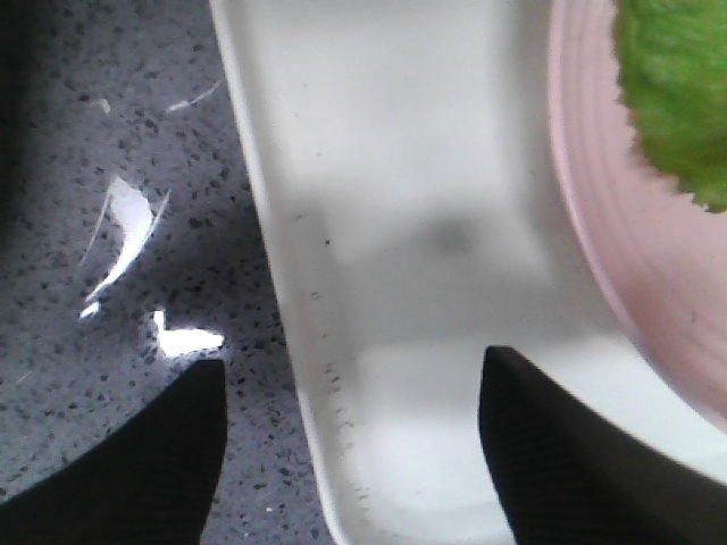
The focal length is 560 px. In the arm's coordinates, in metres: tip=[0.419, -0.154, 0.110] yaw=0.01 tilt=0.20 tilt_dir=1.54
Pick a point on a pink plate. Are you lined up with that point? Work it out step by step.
Pink plate: pixel (654, 249)
Going straight down, the gripper lands at: (348, 344)
Offset right in the picture ≈ 0.081 m
Offset up in the picture ≈ 0.025 m
Picture right, in the arm's axes = (cos(yaw), sin(yaw)) = (cos(0.01), sin(0.01)) = (1.000, 0.010)
Picture up, in the arm's axes = (-sin(yaw), cos(yaw)) = (-0.010, 1.000)
Move = offset right × picture right + offset up × picture up = 0.081 × (1.000, 0.010) + 0.025 × (-0.010, 1.000) = (0.081, 0.026) m
New position = tip + move = (0.419, -0.154) + (0.081, 0.026) = (0.500, -0.128) m
Length of the move = √(0.081² + 0.026²) = 0.085 m
Lined up (within 0.02 m)? 0.085 ≥ 0.02, so no
